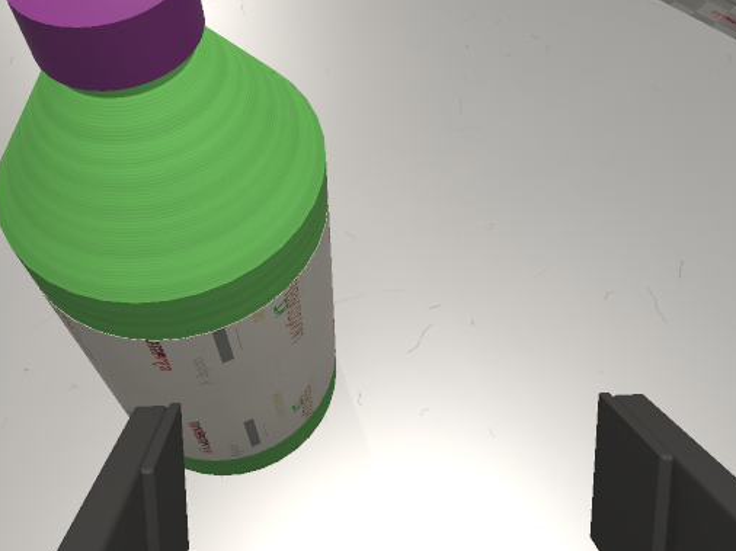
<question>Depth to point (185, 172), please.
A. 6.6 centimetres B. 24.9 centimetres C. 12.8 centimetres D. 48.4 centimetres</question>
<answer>C</answer>
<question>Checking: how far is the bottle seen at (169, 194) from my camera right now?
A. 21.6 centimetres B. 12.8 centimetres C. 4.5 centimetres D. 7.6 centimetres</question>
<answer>B</answer>
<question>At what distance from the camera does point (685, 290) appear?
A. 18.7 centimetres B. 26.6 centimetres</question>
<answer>B</answer>
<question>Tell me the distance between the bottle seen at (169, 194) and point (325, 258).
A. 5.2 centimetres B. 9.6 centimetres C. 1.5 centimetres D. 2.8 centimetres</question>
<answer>A</answer>
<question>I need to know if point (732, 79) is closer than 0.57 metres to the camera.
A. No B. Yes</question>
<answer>B</answer>
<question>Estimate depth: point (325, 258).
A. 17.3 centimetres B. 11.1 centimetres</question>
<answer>A</answer>
